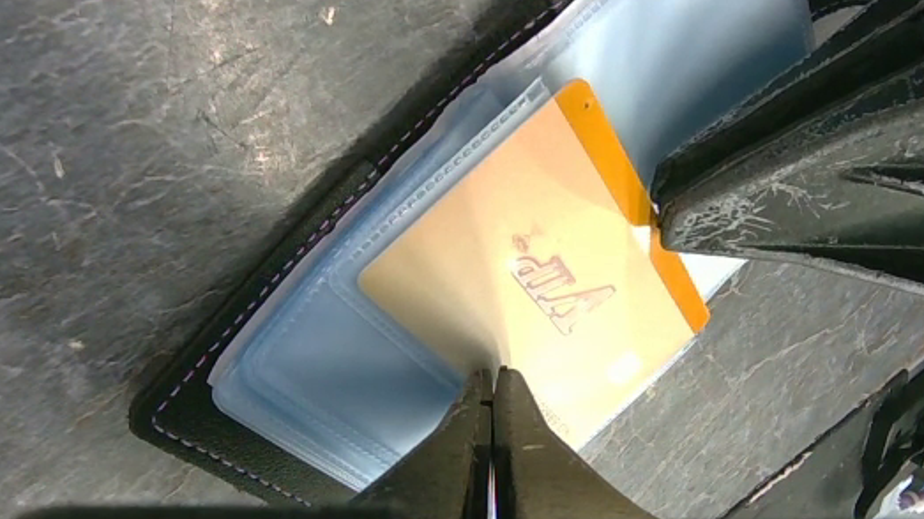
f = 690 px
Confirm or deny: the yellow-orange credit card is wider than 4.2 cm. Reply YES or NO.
YES.
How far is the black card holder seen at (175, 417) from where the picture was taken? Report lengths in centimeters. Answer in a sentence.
Its depth is about 11.5 cm.
